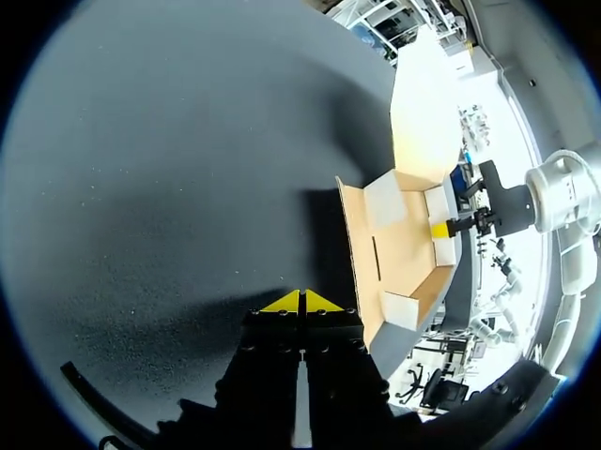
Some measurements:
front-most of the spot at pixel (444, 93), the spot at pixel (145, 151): The spot at pixel (145, 151)
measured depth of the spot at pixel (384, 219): 0.161 meters
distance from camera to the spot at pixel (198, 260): 0.089 meters
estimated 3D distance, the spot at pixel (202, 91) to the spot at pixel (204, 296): 0.128 meters
